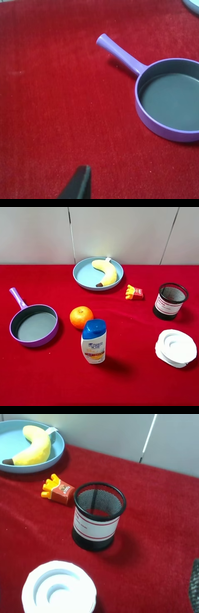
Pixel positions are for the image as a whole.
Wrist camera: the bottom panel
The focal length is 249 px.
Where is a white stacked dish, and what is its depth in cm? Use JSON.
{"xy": [59, 589], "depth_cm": 37.7}
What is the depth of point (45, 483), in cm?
57.3
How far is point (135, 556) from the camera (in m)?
0.459
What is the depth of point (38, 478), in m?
0.581
